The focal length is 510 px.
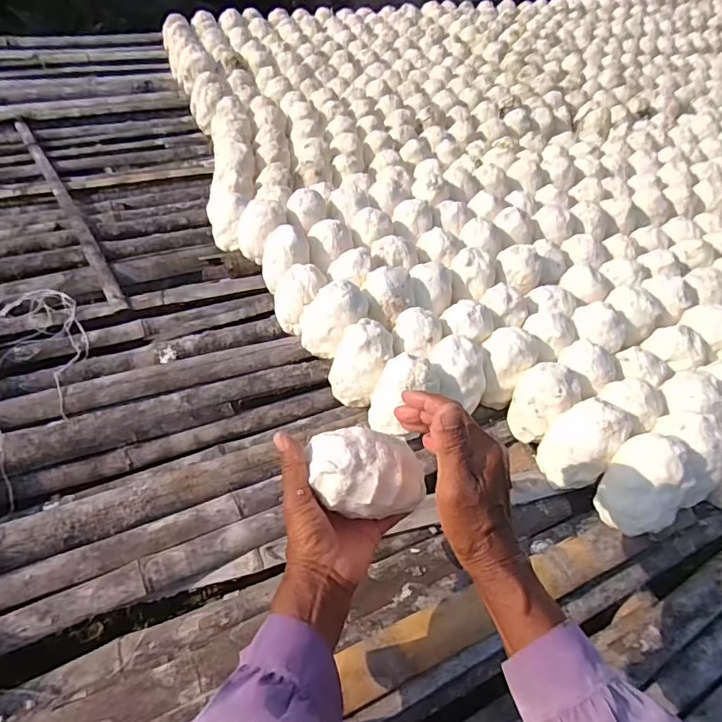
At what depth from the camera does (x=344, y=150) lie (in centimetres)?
100.7

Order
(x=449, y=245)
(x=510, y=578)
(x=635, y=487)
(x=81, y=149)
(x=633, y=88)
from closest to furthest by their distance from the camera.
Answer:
(x=510, y=578) < (x=635, y=487) < (x=449, y=245) < (x=81, y=149) < (x=633, y=88)

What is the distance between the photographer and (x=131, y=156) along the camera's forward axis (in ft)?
3.607

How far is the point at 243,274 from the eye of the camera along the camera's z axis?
851 millimetres

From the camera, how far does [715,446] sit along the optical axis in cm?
57.0

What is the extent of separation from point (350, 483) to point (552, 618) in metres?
0.177

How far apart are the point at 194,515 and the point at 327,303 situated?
318 millimetres

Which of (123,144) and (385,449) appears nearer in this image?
(385,449)

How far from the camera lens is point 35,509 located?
58.6 centimetres

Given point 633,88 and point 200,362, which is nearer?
point 200,362

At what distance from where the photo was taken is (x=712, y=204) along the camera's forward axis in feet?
3.213

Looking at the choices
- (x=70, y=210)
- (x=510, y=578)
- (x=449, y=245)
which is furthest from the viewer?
(x=70, y=210)

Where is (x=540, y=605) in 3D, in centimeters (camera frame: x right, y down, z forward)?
(12.2, 16.6, 35.0)

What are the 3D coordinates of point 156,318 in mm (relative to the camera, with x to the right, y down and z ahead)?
(-311, -65, 781)

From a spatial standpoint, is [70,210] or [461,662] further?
[70,210]

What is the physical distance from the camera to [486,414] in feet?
2.369

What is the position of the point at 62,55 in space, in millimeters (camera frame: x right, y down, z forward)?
(-763, -781, 1316)

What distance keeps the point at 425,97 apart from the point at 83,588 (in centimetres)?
116.8

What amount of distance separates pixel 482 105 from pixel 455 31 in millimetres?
469

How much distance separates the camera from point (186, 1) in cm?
233.4

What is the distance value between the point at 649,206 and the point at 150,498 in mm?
969

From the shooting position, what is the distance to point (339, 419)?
27.46 inches

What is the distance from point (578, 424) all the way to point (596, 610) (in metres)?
0.199
